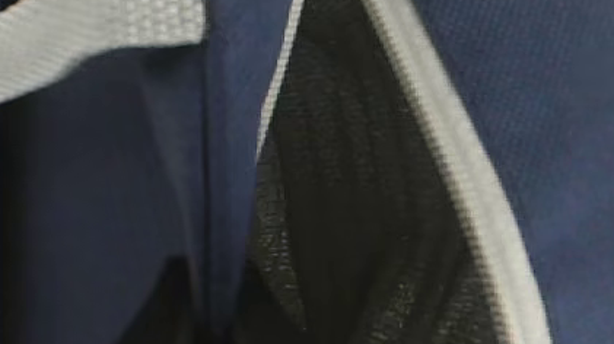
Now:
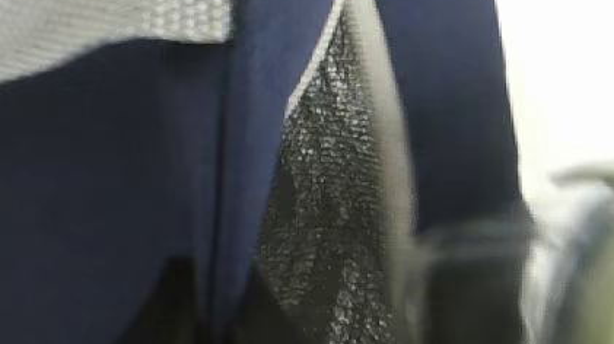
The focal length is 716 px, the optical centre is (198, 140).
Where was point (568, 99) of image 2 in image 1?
out of view
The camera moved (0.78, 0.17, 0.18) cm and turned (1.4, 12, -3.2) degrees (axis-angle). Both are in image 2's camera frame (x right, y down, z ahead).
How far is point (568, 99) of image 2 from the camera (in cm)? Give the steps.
Match in image 1: out of view, so can't triangulate
Estimated depth ≈ 46.2 cm
